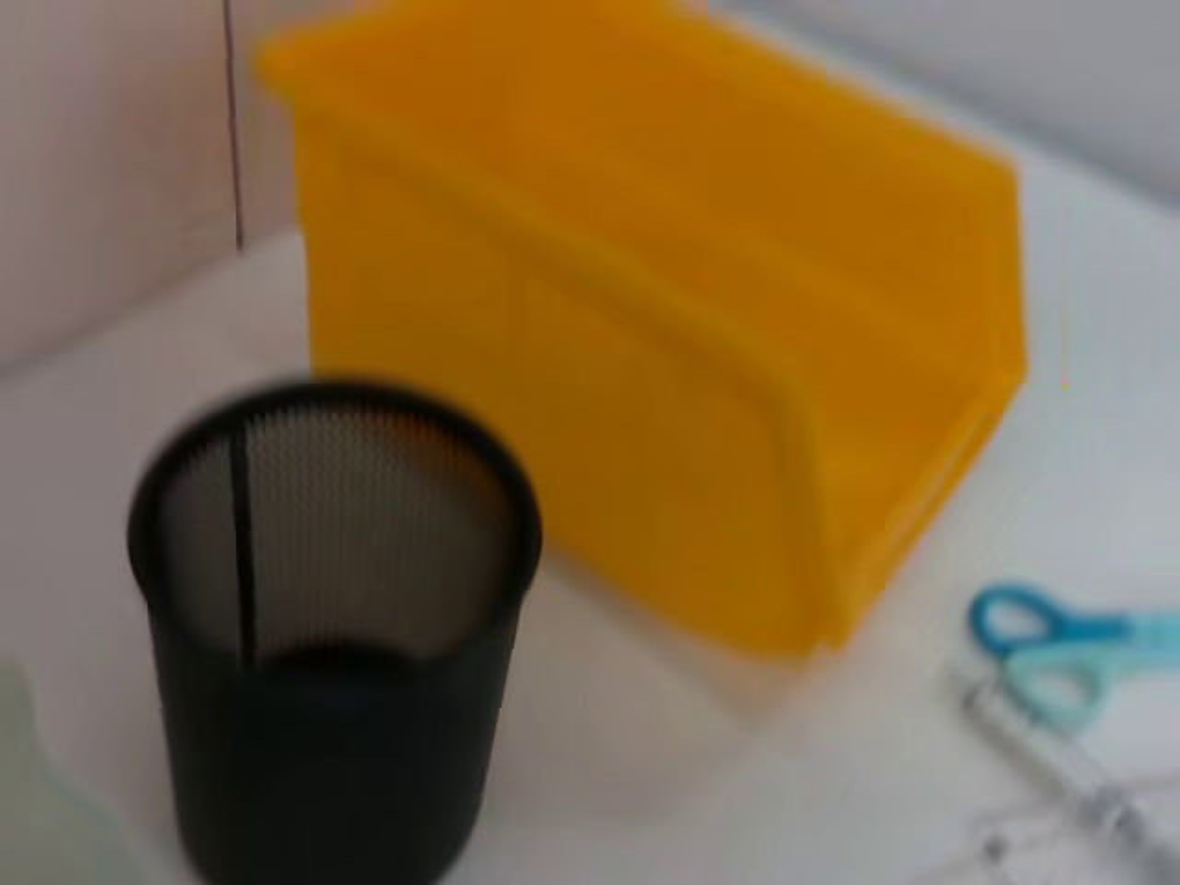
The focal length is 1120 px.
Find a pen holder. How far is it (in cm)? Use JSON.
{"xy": [334, 539], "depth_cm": 28.9}
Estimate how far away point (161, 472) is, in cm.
23.2
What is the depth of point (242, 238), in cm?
44.9
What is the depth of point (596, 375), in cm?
30.7
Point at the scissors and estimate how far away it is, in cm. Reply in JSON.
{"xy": [1092, 649], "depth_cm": 37.3}
